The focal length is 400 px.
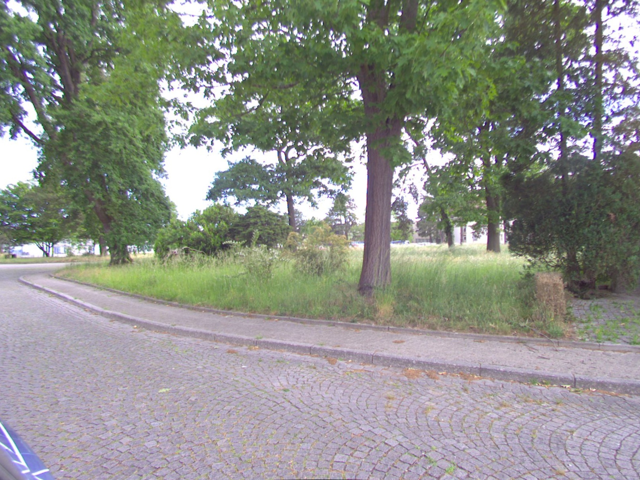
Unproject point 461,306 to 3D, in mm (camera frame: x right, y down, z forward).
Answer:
(2662, 1207, 7463)

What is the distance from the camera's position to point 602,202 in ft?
28.8

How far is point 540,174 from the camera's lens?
11364 millimetres

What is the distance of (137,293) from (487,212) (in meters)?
30.3

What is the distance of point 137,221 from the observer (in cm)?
2543

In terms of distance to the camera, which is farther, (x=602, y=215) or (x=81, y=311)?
(x=81, y=311)

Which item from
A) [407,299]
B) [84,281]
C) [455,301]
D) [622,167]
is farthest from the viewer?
[84,281]

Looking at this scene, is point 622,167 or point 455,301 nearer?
point 455,301

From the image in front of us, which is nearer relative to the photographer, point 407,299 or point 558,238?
point 407,299

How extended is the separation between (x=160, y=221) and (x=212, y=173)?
6717 mm

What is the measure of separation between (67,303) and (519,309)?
12.3m

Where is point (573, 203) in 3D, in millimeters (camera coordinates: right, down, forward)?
(5765, -802, 9013)

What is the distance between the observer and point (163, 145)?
662 cm

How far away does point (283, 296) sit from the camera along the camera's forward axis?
354 inches

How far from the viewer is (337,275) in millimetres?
11314

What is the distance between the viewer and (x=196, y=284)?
1082 centimetres

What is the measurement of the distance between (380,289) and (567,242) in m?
4.53

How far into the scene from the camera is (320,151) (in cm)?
890

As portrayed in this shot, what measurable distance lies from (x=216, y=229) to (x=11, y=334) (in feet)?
45.6

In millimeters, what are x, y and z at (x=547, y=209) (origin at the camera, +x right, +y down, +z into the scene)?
(5407, -706, 9407)

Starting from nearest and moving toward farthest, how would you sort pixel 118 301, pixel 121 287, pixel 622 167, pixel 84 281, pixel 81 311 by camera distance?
1. pixel 622 167
2. pixel 81 311
3. pixel 118 301
4. pixel 121 287
5. pixel 84 281

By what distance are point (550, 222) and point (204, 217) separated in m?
18.5

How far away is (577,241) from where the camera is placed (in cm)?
898
